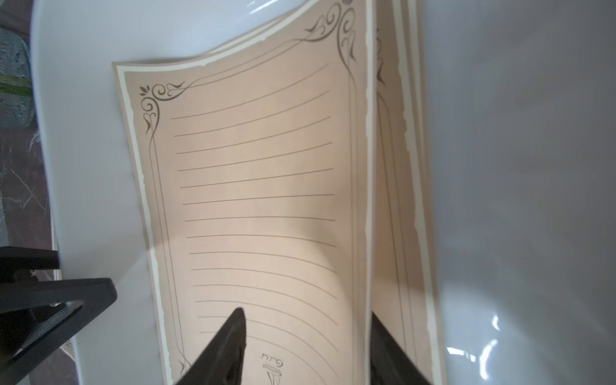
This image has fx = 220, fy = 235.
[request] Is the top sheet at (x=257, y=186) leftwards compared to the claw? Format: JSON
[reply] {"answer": true}
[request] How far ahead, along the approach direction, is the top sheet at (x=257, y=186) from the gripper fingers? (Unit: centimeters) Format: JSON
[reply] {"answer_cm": 6.4}
